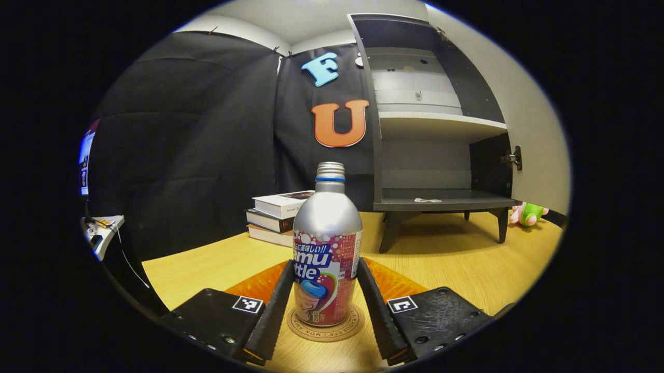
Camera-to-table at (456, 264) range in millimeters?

229

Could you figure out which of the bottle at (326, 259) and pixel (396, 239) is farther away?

pixel (396, 239)

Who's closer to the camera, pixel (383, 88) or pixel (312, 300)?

pixel (312, 300)

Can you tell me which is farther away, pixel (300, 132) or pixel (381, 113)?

pixel (300, 132)

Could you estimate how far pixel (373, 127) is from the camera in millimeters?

315

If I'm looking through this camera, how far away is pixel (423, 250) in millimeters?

322

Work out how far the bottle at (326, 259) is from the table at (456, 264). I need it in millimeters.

311

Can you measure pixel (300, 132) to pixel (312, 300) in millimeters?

871

